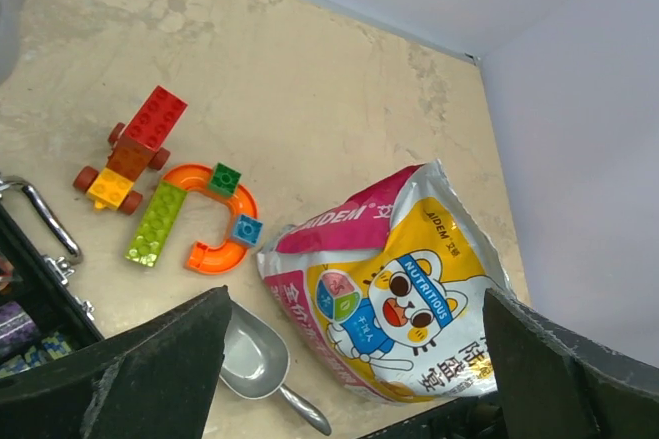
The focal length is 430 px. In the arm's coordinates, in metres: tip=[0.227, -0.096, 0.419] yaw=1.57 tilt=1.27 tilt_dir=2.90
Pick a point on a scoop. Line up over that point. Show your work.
Scoop: pixel (256, 363)
Going straight down, the gripper lands at: (125, 347)
Offset right in the image ≈ 0.147 m
Offset up in the image ≈ -0.012 m
Image right, in the arm's axes = (cos(yaw), sin(yaw)) = (cos(1.57), sin(1.57)) = (0.001, 1.000)
Image up, in the arm's axes = (-sin(yaw), cos(yaw)) = (-1.000, 0.001)
Move = offset right × image right + offset up × image up = 0.147 × (0.001, 1.000) + (-0.012) × (-1.000, 0.001) = (0.012, 0.147) m
Goal = tip + move = (0.227, -0.096) + (0.012, 0.147) = (0.239, 0.051) m
Length of the move = √(0.012² + 0.147²) = 0.147 m
Already lined up (within 0.02 m)? 0.147 ≥ 0.02, so no
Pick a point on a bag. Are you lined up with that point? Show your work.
Bag: pixel (380, 273)
Going straight down, the gripper lands at: (125, 347)
Offset right in the image ≈ 0.195 m
Offset up in the image ≈ 0.076 m
Image right, in the arm's axes = (cos(yaw), sin(yaw)) = (cos(1.57), sin(1.57)) = (0.001, 1.000)
Image up, in the arm's axes = (-sin(yaw), cos(yaw)) = (-1.000, 0.001)
Move = offset right × image right + offset up × image up = 0.195 × (0.001, 1.000) + 0.076 × (-1.000, 0.001) = (-0.076, 0.195) m
Goal = tip + move = (0.227, -0.096) + (-0.076, 0.195) = (0.151, 0.099) m
Length of the move = √((-0.076)² + 0.195²) = 0.209 m
Lined up (within 0.02 m)? 0.209 ≥ 0.02, so no
